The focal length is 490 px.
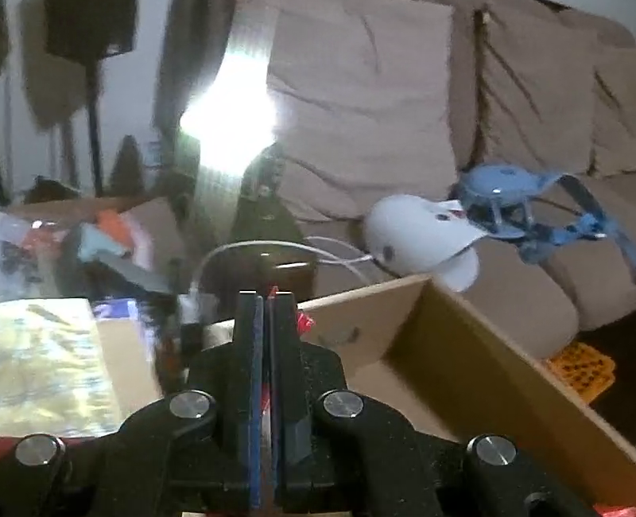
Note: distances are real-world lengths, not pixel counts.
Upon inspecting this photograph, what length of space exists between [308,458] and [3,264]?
0.740 m

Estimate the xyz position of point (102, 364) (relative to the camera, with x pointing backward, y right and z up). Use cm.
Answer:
(-37.0, -17.4, -9.2)

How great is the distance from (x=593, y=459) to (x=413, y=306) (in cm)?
24.3

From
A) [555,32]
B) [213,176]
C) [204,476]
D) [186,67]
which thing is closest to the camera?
[204,476]

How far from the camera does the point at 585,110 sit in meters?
1.355

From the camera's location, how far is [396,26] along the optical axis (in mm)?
1016

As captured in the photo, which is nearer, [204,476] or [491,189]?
[204,476]

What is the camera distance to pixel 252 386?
91 mm

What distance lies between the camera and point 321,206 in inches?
36.14

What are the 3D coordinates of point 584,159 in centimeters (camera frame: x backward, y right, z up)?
(-136.8, 85.3, 28.1)

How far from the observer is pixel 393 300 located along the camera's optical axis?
1.580ft

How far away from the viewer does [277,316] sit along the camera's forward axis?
0.113m

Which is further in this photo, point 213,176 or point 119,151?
point 119,151

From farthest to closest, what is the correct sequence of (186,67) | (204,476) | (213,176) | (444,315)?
(186,67), (213,176), (444,315), (204,476)

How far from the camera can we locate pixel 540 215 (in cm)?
104.6

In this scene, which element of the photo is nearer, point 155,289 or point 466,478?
point 466,478

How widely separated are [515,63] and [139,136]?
101.1 centimetres

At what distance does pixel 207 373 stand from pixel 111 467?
0.034m

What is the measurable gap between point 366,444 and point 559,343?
93.4cm

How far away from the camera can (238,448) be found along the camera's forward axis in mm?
76

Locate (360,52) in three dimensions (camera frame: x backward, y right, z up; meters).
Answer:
(-0.977, 0.098, 0.432)

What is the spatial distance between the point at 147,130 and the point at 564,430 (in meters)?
1.033

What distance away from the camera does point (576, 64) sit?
1.322 m
